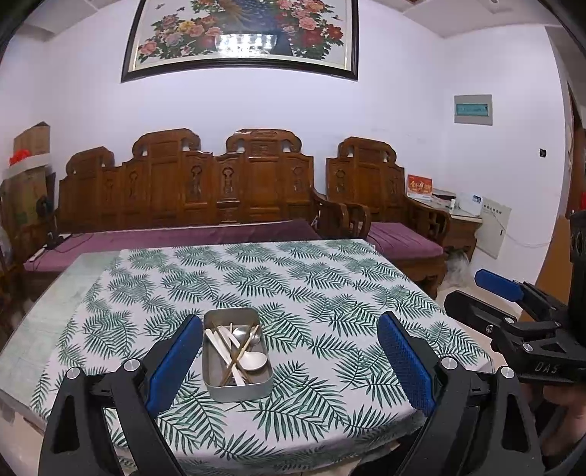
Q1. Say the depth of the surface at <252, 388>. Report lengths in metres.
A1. I'd estimate 0.327 metres.

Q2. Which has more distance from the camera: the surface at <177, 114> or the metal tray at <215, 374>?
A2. The farther one is the surface at <177, 114>.

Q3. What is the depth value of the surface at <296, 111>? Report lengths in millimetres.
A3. Estimated at 1536 millimetres.

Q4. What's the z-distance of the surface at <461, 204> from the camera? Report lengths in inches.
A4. Around 67.3 inches.

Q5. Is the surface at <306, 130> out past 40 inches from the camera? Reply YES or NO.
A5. YES.

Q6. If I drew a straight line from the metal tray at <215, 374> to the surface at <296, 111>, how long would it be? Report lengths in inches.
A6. ~65.5 inches

